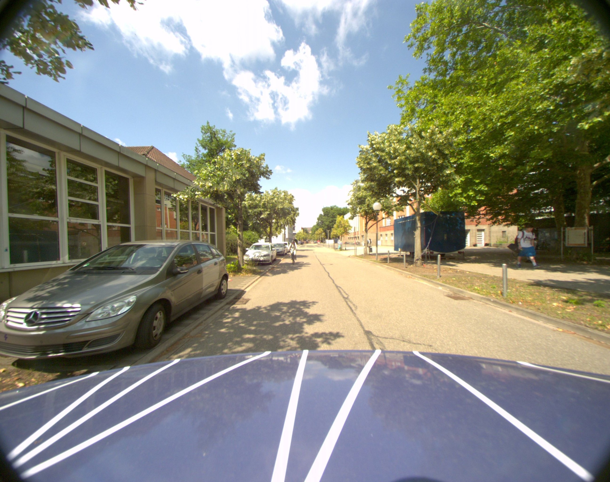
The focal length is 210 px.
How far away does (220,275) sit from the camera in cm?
573

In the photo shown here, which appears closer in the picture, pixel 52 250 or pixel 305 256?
pixel 52 250

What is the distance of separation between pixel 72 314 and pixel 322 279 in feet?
24.5

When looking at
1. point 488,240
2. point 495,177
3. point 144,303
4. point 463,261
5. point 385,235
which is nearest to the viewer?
point 144,303

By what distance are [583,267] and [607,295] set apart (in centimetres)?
551

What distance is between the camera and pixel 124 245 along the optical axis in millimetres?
8190

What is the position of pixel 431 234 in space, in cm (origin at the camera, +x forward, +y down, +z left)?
(1291, -50, -754)

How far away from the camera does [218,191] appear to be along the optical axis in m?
7.78

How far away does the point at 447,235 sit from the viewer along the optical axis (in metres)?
13.0

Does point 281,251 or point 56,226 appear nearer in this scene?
point 56,226

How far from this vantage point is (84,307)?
2.67m

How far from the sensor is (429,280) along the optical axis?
8.01m

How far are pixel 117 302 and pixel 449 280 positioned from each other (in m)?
8.97

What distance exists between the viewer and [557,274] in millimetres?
7756

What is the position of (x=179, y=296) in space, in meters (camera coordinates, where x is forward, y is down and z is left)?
(3.87, 0.96, 2.28)

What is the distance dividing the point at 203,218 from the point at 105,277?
1343cm

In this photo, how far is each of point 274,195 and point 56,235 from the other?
49.2 feet

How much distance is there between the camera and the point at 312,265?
14.6 meters

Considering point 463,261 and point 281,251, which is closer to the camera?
point 463,261

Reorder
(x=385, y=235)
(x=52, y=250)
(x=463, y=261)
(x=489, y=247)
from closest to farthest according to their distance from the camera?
(x=52, y=250) → (x=463, y=261) → (x=489, y=247) → (x=385, y=235)

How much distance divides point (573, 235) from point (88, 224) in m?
19.7

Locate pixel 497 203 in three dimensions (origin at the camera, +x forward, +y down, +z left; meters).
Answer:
(19.24, -3.60, -17.21)

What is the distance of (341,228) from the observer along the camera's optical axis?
108 feet
